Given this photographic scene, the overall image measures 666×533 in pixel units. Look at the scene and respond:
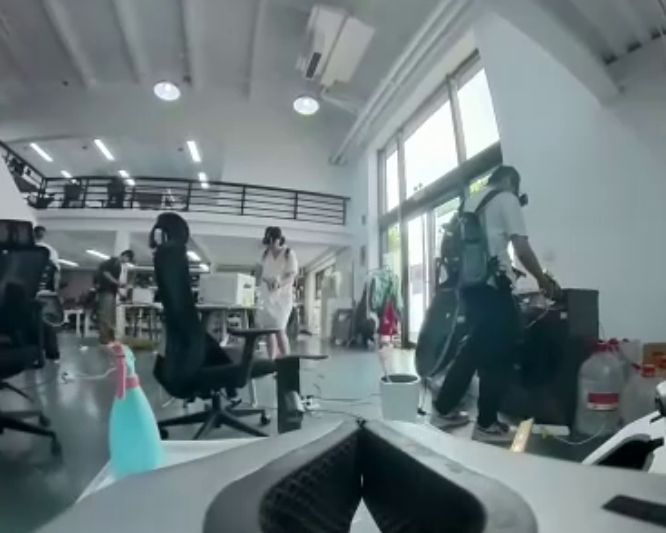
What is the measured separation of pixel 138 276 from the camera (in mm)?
5822

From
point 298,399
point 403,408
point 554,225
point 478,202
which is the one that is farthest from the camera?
point 554,225

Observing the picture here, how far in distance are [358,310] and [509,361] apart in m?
4.205

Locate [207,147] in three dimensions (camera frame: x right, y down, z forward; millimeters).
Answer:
(-2974, -2825, 6087)

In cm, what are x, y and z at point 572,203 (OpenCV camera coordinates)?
(207.8, -59.3, 189.4)

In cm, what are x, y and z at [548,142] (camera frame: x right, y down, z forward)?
(204.1, -124.8, 209.4)

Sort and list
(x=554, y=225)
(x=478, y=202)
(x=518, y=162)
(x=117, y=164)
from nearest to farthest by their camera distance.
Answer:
1. (x=478, y=202)
2. (x=554, y=225)
3. (x=518, y=162)
4. (x=117, y=164)

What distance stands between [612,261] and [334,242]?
565.8 cm

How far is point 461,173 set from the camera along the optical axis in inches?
143.86

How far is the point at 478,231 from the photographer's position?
1306 mm

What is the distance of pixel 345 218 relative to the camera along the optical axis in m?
7.046

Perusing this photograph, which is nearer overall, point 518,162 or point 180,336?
point 180,336

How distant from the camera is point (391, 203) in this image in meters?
5.819

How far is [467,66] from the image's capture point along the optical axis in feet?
12.033

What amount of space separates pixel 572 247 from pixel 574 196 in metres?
0.457

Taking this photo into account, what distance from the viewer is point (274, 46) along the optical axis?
4825 mm

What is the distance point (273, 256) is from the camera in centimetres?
302.0

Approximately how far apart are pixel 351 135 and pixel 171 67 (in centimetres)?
449.9

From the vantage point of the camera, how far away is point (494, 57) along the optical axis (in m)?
2.669

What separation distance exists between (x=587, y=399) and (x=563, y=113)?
2482 millimetres

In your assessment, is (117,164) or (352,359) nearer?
(352,359)

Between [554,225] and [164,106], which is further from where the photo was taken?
[164,106]

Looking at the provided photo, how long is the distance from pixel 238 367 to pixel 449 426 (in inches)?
51.08
